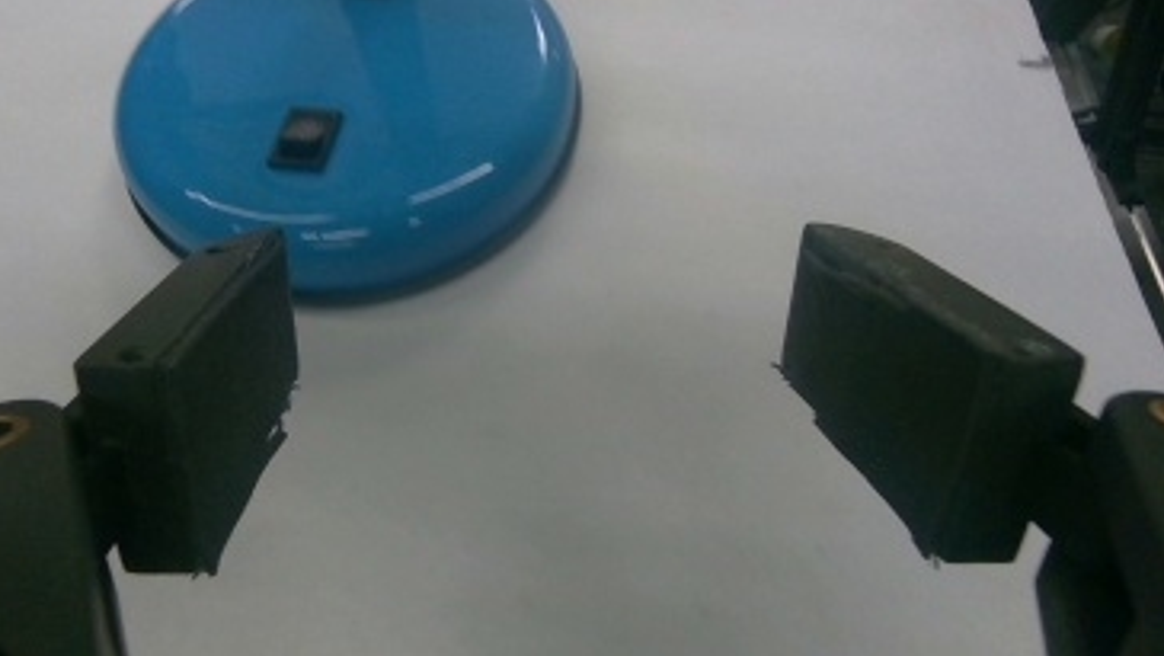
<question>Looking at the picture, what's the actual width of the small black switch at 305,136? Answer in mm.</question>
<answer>15</answer>
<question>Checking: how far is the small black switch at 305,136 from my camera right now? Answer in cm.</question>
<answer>18.2</answer>
